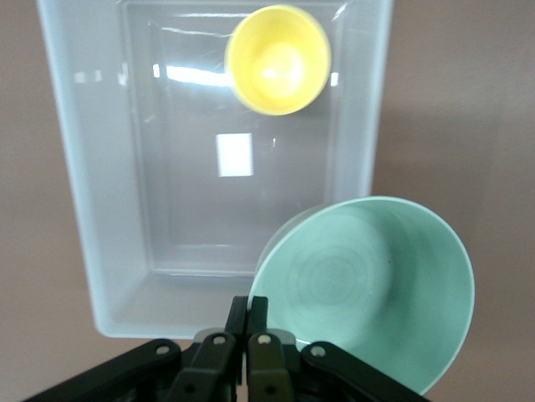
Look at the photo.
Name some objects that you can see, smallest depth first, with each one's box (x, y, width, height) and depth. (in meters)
1. yellow cup: [226, 5, 105, 111]; 0.319 m
2. clear plastic bin: [38, 0, 353, 338]; 0.365 m

